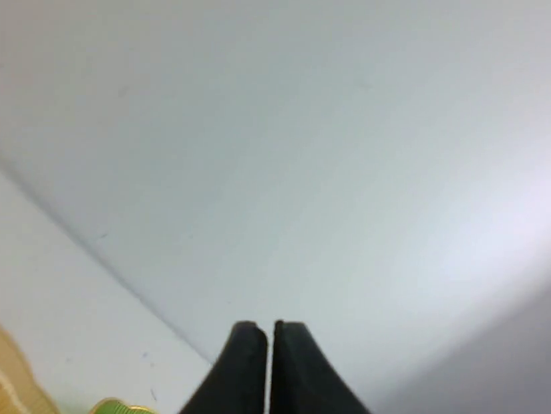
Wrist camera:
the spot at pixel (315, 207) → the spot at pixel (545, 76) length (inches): 11.1
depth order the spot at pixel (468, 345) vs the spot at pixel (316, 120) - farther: spot at pixel (468, 345)
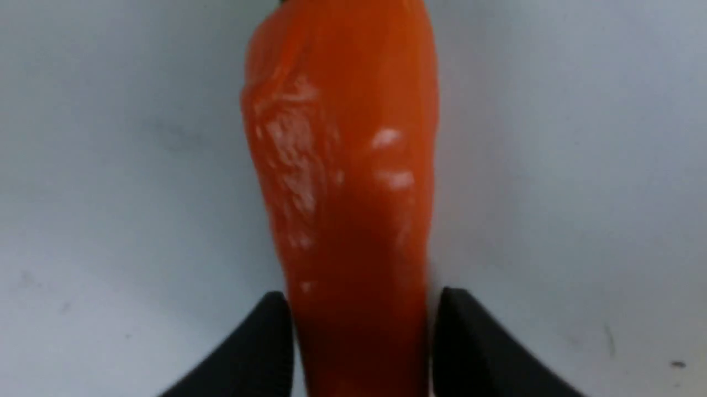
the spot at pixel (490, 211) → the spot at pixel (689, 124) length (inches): 1.9
